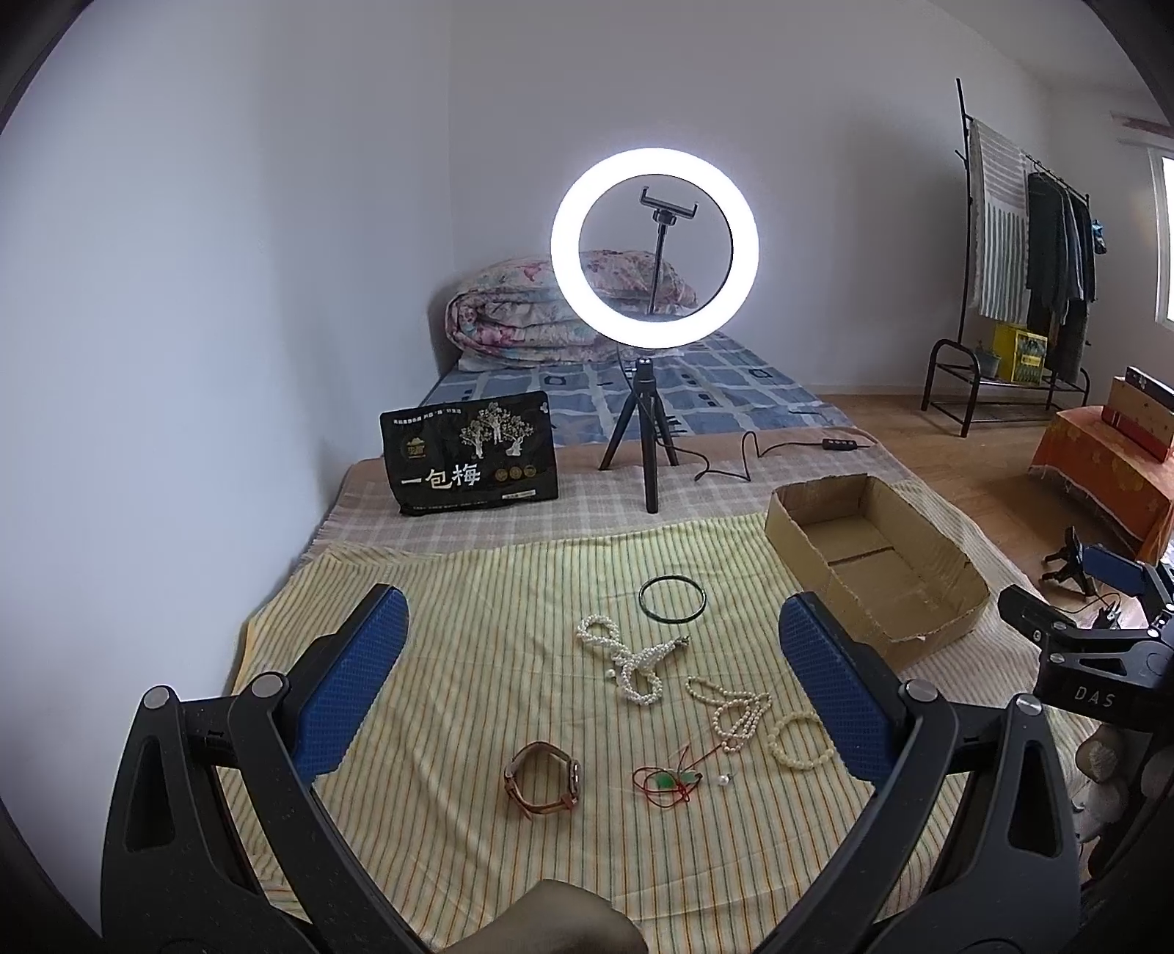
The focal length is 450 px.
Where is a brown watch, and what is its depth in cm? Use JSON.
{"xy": [542, 781], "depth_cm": 27.8}
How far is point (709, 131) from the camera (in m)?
1.40
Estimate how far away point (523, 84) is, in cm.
128.0
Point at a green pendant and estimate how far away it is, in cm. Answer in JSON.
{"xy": [667, 781], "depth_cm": 27.3}
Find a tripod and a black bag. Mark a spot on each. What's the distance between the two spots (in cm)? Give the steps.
Tripod: pixel (647, 389), depth ≈ 60.5 cm
Black bag: pixel (469, 458), depth ≈ 59.9 cm
Gap across the image ≈ 25.9 cm
Depth gap = 60.5 - 59.9 = 0.6 cm
Total distance = sqrt(gap across the image^2 + depth gap^2) = sqrt(25.9^2 + 0.6^2) = 25.9 cm
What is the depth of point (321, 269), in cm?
59.4
